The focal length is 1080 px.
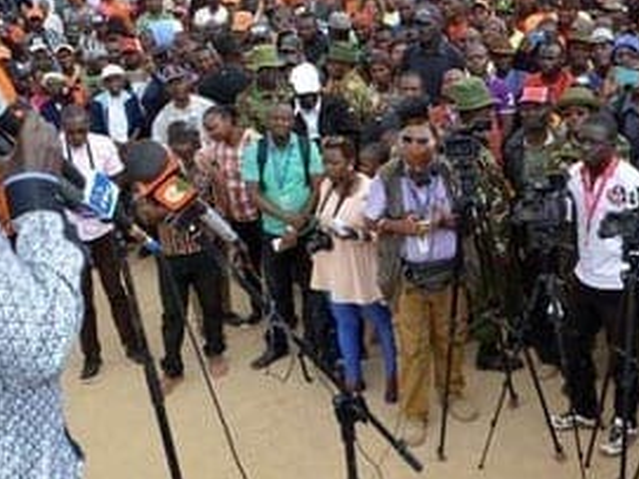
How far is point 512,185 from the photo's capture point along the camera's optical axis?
19.6ft

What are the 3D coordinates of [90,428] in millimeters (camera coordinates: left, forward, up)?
(1335, 6674, -1111)

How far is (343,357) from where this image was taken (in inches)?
253

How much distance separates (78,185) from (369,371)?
4.44 metres

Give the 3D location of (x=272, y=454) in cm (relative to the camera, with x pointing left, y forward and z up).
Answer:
(25, 597, -116)

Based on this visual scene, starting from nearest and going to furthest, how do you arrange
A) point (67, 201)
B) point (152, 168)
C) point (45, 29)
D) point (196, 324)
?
point (67, 201), point (152, 168), point (196, 324), point (45, 29)

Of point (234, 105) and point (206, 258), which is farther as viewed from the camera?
point (234, 105)

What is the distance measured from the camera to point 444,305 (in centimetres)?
569

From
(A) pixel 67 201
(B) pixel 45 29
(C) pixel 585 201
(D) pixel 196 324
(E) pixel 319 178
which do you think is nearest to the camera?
(A) pixel 67 201

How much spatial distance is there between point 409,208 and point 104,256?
2.33m

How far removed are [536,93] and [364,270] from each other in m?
1.36

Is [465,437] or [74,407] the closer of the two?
[465,437]

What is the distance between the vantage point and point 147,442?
6.39 m

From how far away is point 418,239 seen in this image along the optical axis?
17.9 ft

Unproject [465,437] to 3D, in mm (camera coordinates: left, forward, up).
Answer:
(-778, 5747, -1053)

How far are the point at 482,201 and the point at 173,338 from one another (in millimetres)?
2432

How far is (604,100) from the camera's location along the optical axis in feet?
21.0

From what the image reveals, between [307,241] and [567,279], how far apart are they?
1.67 metres

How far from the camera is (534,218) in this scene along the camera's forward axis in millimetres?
4880

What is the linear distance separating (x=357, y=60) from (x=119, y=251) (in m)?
5.21

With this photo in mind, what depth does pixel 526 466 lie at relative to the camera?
17.6 ft

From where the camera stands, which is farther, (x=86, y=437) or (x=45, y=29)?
(x=45, y=29)

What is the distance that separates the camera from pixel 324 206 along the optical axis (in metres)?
6.00
